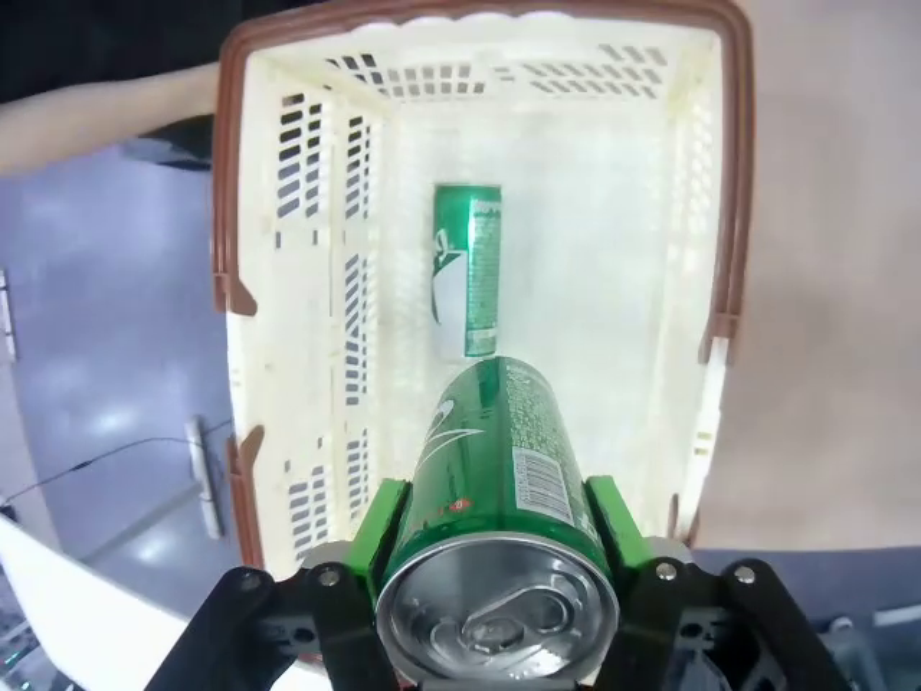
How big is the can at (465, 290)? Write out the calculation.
Real span ≈ 12.5 cm
Edges: (464, 357), (467, 185)
Apparent span = √((467 - 464)² + (357 - 185)²) = 172 px
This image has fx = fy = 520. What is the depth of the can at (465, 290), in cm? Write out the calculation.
Depth = focal length × real span / apparent span = 520 × 12.5 / 172 = 37.8 cm
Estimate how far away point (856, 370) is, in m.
0.345
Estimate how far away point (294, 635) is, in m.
0.090
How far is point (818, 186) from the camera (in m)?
0.325
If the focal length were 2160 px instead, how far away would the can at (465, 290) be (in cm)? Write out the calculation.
Depth = focal length × real span / apparent span = 2160 × 12.5 / 172 = 157.0 cm
